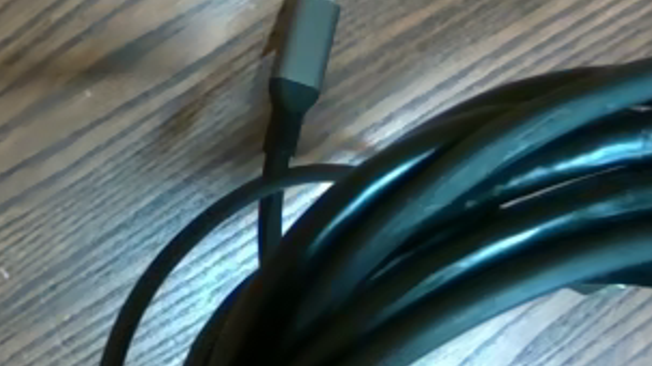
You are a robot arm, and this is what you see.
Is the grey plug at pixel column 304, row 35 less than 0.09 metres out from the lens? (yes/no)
no

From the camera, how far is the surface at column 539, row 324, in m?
approximately 0.220 metres

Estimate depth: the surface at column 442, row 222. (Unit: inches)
approximately 3.0 inches

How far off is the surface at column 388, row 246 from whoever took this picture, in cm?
approximately 7.6 centimetres

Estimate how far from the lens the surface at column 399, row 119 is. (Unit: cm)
approximately 17.7 centimetres

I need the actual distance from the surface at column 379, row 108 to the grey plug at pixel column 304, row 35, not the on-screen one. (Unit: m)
approximately 0.032 metres

